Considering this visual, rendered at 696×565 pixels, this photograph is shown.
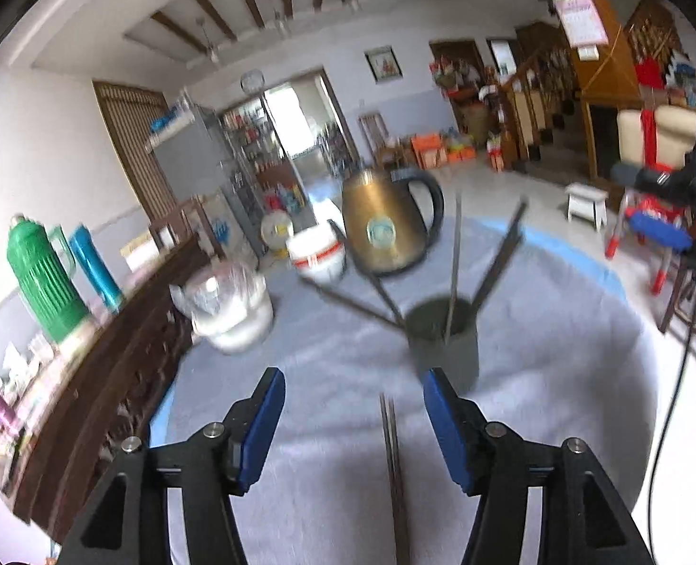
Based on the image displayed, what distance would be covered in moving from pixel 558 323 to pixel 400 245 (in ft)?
1.041

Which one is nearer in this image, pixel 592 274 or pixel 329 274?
pixel 592 274

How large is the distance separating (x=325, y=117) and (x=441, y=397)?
4.962 metres

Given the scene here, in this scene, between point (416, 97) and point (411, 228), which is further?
point (416, 97)

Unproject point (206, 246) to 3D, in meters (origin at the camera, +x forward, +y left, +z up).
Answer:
(1.563, 0.825, 0.218)

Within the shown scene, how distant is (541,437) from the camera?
0.222 meters

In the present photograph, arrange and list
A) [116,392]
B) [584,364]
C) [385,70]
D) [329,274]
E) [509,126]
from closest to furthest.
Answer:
[584,364]
[116,392]
[329,274]
[509,126]
[385,70]

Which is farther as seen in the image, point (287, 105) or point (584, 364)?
point (287, 105)

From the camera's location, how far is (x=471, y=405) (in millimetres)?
86

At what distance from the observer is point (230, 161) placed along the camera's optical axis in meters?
2.937

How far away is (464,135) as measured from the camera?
12.861ft

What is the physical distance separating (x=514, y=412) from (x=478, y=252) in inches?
14.34

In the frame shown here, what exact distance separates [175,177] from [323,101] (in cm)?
278.4

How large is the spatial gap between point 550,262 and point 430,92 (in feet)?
15.844

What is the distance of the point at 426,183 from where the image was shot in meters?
0.540

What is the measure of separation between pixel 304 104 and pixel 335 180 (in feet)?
4.683

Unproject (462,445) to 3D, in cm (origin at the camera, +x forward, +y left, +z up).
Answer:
(6.8, -3.3, -4.6)

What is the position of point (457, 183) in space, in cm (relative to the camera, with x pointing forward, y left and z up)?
(291.6, -119.4, 109.8)

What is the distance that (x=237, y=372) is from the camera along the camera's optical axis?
500 mm

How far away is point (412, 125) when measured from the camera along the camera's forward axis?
4.174 m

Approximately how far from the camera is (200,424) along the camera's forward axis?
0.408 metres

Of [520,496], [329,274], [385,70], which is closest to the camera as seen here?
[520,496]

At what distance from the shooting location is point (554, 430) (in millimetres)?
219
